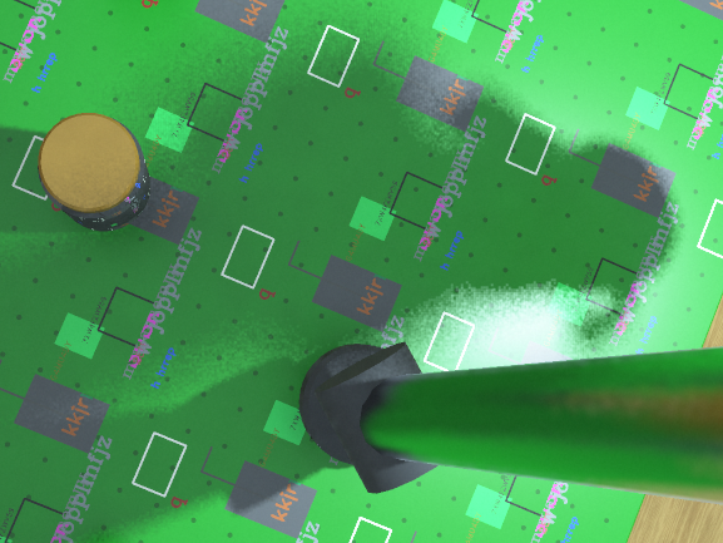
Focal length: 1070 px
The depth of the spot at pixel <315, 255> exceeds that of the spot at pixel <649, 462> by 460 mm.
The depth of the spot at pixel <23, 163> exceeds that of the spot at pixel <103, 169> by 116 mm.
The depth of the spot at pixel <640, 306> exceeds that of the spot at pixel <589, 418> by 466 mm.
The distance from the spot at pixel <589, 418> to the jar near <94, 171> is 395 mm.
The camera sees the jar near <94, 171> at a depth of 674 mm.
Measured from the camera, the spot at pixel <58, 162> is 671 mm away.
